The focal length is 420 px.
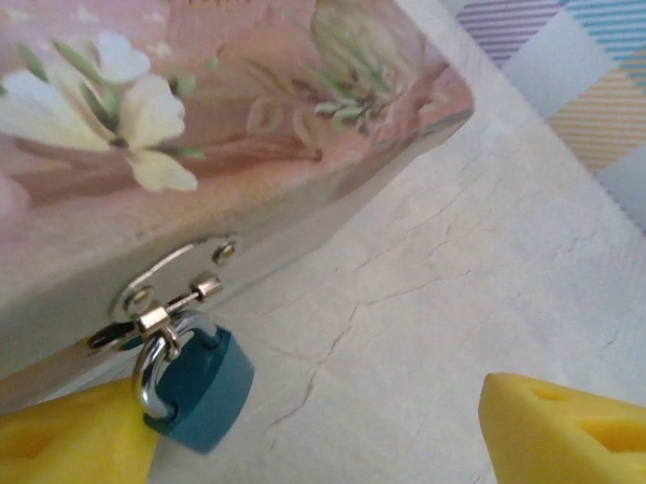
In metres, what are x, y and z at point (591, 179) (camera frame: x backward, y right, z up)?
(-0.453, 0.288, 0.068)

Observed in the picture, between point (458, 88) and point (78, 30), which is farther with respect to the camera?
point (458, 88)

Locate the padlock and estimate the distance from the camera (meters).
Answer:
(204, 393), 0.084 meters

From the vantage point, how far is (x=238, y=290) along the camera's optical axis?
0.479ft

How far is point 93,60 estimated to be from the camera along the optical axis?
6.2cm

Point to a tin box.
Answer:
[193, 140]

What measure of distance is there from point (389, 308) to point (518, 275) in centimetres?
12.0

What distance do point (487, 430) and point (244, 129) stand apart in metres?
0.080

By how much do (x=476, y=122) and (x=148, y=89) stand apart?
0.343 metres

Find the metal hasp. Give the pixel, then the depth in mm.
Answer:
[171, 296], 74 mm

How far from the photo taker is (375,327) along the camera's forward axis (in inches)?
7.16

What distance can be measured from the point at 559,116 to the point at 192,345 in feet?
1.817

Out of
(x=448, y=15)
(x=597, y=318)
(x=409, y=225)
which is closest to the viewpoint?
(x=409, y=225)

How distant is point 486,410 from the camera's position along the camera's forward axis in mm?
92

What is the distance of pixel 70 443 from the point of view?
2.47 inches

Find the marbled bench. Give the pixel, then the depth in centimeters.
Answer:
[494, 258], 26.3 centimeters

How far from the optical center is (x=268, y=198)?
2.76 inches

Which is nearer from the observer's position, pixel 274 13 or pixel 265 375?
pixel 274 13

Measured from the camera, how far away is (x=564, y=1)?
468mm

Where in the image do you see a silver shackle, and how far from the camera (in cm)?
(150,371), 7.6 cm

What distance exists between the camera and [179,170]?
0.061 metres

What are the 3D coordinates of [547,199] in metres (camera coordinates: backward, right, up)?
(-0.357, 0.189, 0.036)
